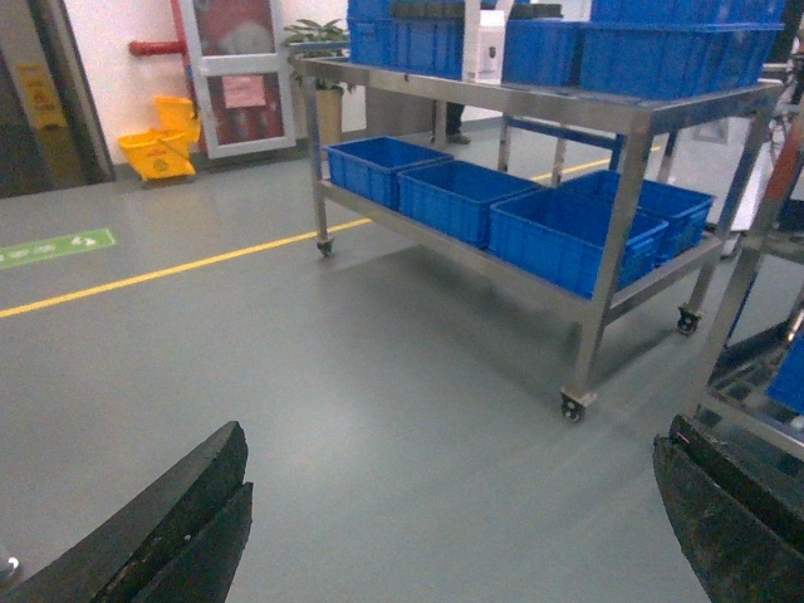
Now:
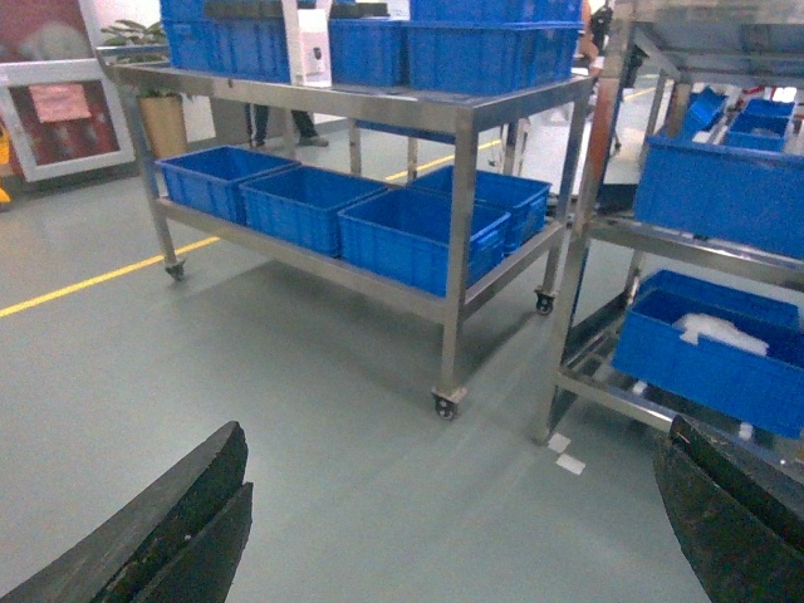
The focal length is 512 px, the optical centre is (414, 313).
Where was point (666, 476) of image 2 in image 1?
on the gripper
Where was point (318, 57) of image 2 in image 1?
[492, 55]
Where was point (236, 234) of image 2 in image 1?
[388, 218]
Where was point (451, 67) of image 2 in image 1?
[627, 69]
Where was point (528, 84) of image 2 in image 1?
[710, 89]
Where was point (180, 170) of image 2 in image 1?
[344, 155]
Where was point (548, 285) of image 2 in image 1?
[695, 304]
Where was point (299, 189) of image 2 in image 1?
[450, 181]
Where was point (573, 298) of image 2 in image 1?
[735, 315]
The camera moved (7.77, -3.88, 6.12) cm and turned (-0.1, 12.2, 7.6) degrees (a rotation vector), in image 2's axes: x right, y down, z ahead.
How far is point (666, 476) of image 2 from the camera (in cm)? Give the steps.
Same point in image 1: it moves with the camera, so can't triangulate
Depth ≈ 10.1 cm
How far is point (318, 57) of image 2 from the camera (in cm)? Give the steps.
Same point in image 1: (492, 55)
Lens distortion: small
With the camera's turn undone = (492, 55) rotated by (0.1, -12.2, -7.6) degrees = (348, 54)
Parallax in x = 348 - 318 = 30 px
Pixels from centre = 348 - 414 = -66 px
Depth = (focal length * move right - pixels from centre * move ahead) / parallax = (512 * 7.77 - (-66) * 6.12) / 30 = (3978.24 - (-403.92)) / 30 = 4382.16 / 30 = 146.1 cm
